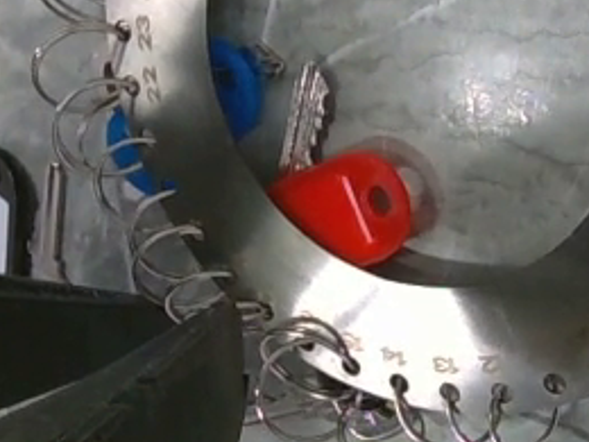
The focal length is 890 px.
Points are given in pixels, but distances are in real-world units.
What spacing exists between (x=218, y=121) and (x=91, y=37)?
46 mm

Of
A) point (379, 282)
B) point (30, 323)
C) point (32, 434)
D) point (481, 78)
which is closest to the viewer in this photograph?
point (32, 434)

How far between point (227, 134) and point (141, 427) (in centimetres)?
9.1

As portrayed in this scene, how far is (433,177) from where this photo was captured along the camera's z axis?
17.0 centimetres

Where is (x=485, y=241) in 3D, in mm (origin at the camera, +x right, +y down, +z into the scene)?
(37, 4, 168)

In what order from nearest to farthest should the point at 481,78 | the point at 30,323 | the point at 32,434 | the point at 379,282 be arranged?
the point at 32,434 < the point at 481,78 < the point at 379,282 < the point at 30,323

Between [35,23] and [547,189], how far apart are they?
0.439ft

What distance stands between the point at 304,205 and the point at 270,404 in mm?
60

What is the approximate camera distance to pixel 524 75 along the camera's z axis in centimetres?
15.1

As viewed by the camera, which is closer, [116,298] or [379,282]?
[379,282]

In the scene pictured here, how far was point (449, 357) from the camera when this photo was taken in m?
0.175

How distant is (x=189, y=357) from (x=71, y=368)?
0.324 feet

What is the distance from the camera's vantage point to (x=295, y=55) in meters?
0.181

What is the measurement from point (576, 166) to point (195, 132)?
0.268 feet

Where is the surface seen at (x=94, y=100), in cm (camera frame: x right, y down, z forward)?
(-4.6, -2.8, 22.0)

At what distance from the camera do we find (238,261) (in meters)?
0.199

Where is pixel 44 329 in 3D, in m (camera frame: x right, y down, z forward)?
(-0.053, 0.023, 0.205)

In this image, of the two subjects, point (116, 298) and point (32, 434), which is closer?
point (32, 434)

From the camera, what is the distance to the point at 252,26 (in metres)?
0.185

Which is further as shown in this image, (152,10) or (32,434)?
(152,10)

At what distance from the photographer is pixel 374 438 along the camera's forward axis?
0.200 m

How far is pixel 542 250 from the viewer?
0.527ft

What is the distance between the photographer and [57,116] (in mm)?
228
